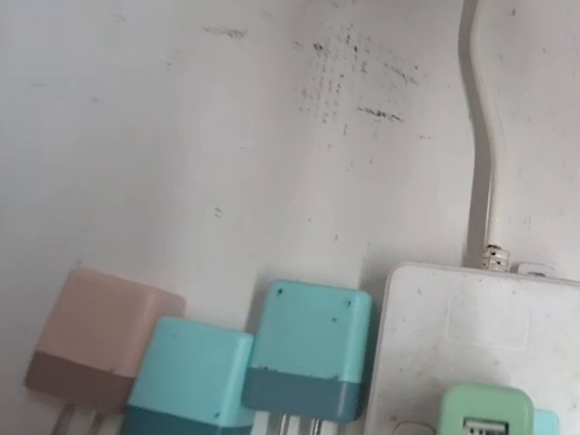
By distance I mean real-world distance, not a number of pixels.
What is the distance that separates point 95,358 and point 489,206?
6.34 inches

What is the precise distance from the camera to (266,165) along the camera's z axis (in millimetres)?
263

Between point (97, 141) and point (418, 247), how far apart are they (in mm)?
157

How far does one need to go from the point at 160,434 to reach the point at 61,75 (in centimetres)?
17.4

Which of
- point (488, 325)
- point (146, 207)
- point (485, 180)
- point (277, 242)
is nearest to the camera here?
point (488, 325)

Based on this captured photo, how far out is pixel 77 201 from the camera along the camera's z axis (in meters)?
0.290

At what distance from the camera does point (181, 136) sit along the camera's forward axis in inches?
11.07

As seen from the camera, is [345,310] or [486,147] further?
[486,147]

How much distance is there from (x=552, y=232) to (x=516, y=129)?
0.047 meters

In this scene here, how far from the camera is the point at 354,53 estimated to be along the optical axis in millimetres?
264

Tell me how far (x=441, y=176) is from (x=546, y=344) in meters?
0.086

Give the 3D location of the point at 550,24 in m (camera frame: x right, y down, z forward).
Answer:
(0.118, -0.084, 0.235)

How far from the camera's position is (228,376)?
21.6cm

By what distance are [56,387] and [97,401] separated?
0.017m

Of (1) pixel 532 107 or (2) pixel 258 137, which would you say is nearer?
(1) pixel 532 107

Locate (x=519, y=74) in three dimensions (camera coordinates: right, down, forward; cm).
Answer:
(10.3, -6.2, 23.4)

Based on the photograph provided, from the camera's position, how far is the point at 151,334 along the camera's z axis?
0.766ft

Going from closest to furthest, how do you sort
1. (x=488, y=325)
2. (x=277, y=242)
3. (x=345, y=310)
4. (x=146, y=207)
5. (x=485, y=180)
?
(x=488, y=325), (x=345, y=310), (x=485, y=180), (x=277, y=242), (x=146, y=207)

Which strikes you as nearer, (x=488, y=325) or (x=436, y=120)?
(x=488, y=325)

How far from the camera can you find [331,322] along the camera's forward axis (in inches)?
8.18

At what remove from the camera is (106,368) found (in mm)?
232

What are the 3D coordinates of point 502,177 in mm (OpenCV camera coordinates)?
(91, -17, 224)

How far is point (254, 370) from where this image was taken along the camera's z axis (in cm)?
21.3
